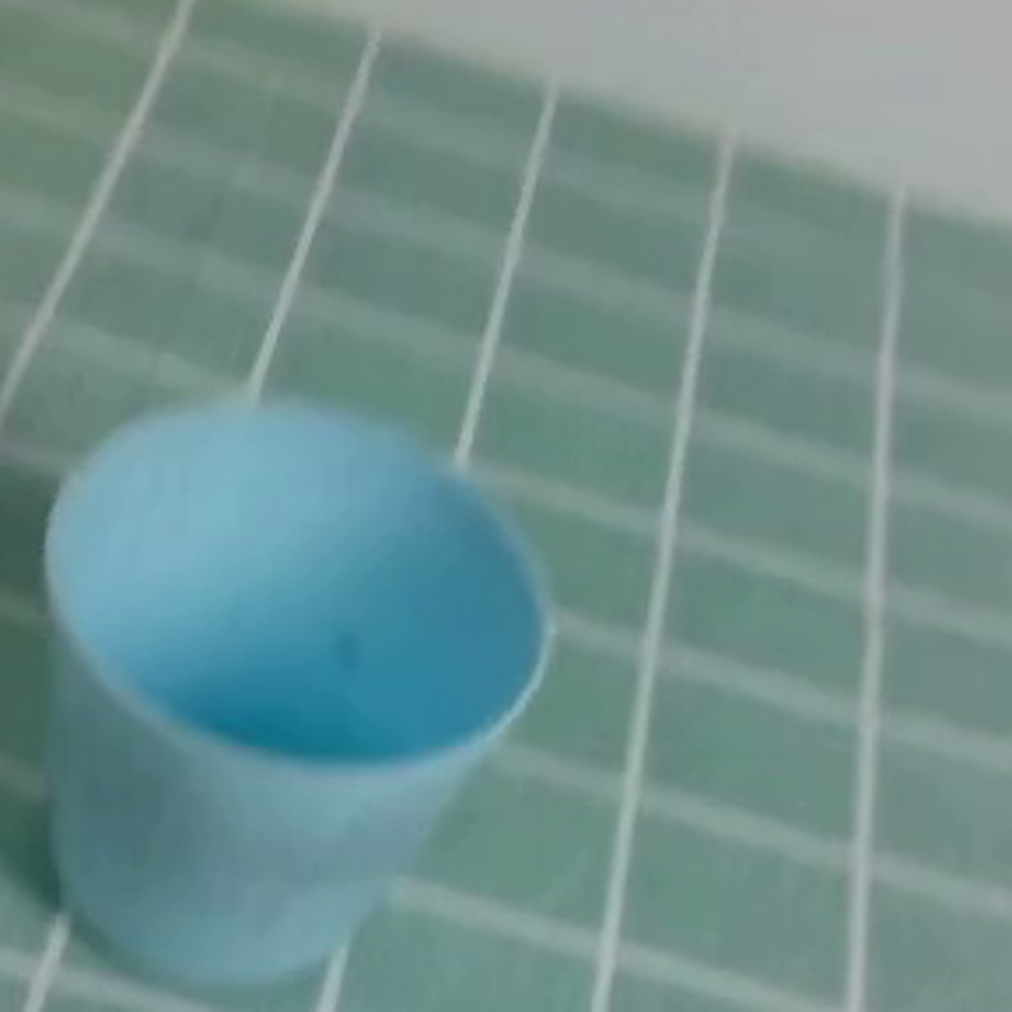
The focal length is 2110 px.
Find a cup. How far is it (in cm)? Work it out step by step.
Location: (302, 621)
Edges: (294, 406), (304, 966)
Size in pixels = sqrt((304 - 294)**2 + (966 - 406)**2) = 560 px
Actual size ~ 9.8 cm
Depth = focal length * actual size / size in pixels = 2110 * 9.8 / 560 = 36.9 cm
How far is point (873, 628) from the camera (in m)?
0.488
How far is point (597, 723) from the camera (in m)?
0.448
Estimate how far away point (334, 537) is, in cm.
37.0
